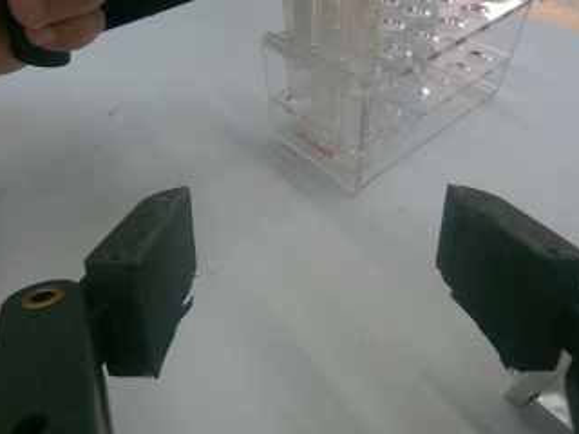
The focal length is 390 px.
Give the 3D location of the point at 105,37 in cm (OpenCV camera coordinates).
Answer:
(-18.7, -18.3, 39.6)

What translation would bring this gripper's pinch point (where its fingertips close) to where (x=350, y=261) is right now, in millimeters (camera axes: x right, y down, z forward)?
(23, 15, 93)

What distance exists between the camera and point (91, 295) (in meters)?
0.073

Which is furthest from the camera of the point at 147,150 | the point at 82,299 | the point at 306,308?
the point at 147,150

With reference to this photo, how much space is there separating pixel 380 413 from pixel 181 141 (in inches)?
8.38

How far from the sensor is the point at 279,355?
174 mm

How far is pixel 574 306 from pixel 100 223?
231 mm

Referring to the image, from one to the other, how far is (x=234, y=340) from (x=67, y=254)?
4.41 inches

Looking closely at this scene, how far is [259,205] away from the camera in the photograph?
0.235 meters

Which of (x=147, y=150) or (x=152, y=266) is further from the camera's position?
(x=147, y=150)

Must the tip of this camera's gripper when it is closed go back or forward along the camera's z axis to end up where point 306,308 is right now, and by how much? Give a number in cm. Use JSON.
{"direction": "forward", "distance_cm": 7.6}

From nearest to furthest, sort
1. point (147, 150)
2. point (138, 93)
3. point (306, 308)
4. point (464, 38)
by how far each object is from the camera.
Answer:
point (306, 308) → point (464, 38) → point (147, 150) → point (138, 93)

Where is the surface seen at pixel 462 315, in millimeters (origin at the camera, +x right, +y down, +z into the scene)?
(80, 46, 182)

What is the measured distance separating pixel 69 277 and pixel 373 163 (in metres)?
0.178

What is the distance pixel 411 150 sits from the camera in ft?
0.834

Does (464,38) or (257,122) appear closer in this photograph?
(464,38)

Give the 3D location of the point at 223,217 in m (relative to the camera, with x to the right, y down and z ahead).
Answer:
(-0.039, 0.001, 0.230)

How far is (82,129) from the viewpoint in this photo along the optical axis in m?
0.295

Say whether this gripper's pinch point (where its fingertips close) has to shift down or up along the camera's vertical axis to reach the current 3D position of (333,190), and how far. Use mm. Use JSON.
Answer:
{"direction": "up", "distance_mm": 24}

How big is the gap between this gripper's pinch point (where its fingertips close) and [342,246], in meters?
0.102

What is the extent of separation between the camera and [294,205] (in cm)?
23.3

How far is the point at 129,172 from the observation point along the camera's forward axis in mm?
261

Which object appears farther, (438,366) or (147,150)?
(147,150)

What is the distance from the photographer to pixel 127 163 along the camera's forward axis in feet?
0.874

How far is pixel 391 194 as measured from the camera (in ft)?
0.770

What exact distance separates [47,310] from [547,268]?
0.285 ft

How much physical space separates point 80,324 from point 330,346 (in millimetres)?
131
